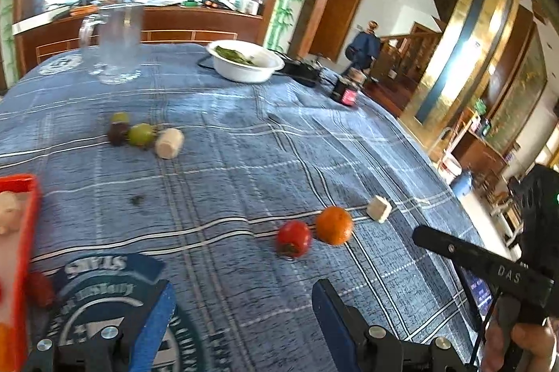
**need width of the red tomato at 294,239
Use m.**
0.028 m

**Estimate how far from the lens the white bowl is. Use m.**
0.426 m

**Please compute the straight-line distance between the white bowl at 267,62 and the blue plaid cloth at 271,153. Use m.**
0.289 m

**i need the depth for the red tomato at 294,239
Use m.**
0.189 m

**For the log: distance between the orange at 333,225 and the red tomato at 294,239 (m)?**
0.045 m

**I'm trying to figure out if the orange at 333,225 or the blue plaid cloth is closer to the camera. Which?**
The orange

